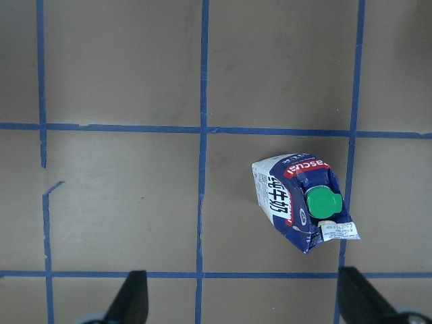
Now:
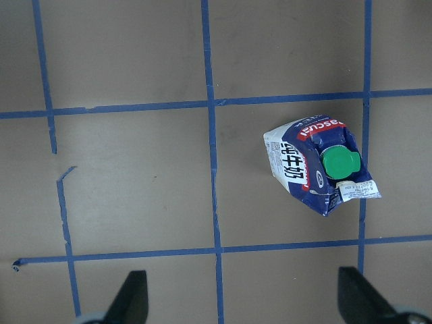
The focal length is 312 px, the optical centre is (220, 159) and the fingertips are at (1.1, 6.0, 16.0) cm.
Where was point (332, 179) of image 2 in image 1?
[314, 217]
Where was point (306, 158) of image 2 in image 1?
[291, 194]
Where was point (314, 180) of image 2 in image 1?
[297, 217]
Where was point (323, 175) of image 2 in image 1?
[306, 214]
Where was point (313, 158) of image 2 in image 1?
[298, 197]
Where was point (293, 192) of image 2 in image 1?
[277, 225]
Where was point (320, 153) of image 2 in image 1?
[304, 192]
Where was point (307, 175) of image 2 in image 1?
[291, 211]
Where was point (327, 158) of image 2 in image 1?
[311, 198]
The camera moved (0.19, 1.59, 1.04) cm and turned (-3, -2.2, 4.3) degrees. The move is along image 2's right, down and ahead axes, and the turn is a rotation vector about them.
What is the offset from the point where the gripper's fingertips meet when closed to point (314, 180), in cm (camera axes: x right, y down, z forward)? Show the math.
In image 1: (297, 217)
Lens distortion: small
With the camera's turn undone = (297, 217) rotated by (3, 2.2, -4.3) degrees = (313, 194)
Parallax in y = 194 - 180 = 14 px
Pixels from centre = 194 - 159 = 35 px
Depth = (focal length * move down - pixels from centre * move ahead) / parallax = (312 * 1.59 - 35 * 1.04) / 14 = (496.08 - 36.4) / 14 = 459.68 / 14 = 32.8 cm
Right of the camera = (x - centre x) * depth / focal length = (314 - 220) * 32.8 / 312 = 9.9 cm
Down from the camera = (y - centre y) * depth / focal length = (180 - 159) * 32.8 / 312 = 2.2 cm
Offset = (right, down, depth) - fingertips = (9.9, 2.2, 32.8) - (1.1, 6.0, 16.0) = (8.8, -3.8, 16.8) cm
If I closed now, would that point be between the fingertips? no
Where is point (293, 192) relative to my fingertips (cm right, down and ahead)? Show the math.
In image 1: (277, 225)
Lens distortion: small
With the camera's turn undone = (277, 225) rotated by (3, 2.2, -4.3) degrees = (293, 204)
Parallax in y = 204 - 192 = 12 px
Pixels from centre = 204 - 159 = 45 px
Depth = (focal length * move down - pixels from centre * move ahead) / parallax = (312 * 1.59 - 45 * 1.04) / 12 = (496.08 - 46.8) / 12 = 449.28 / 12 = 37.4 cm
Right of the camera = (x - centre x) * depth / focal length = (293 - 220) * 37.4 / 312 = 8.8 cm
Down from the camera = (y - centre y) * depth / focal length = (192 - 159) * 37.4 / 312 = 4.0 cm
Offset = (right, down, depth) - fingertips = (8.8, 4.0, 37.4) - (1.1, 6.0, 16.0) = (7.7, -2.0, 21.4) cm
If I closed now, would that point be between the fingertips? no
